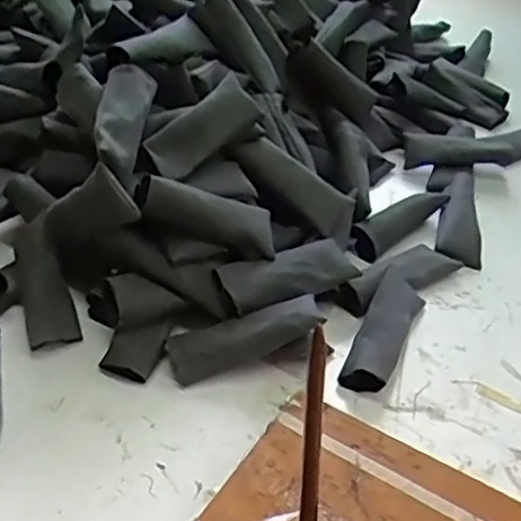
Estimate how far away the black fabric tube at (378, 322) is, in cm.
49.1
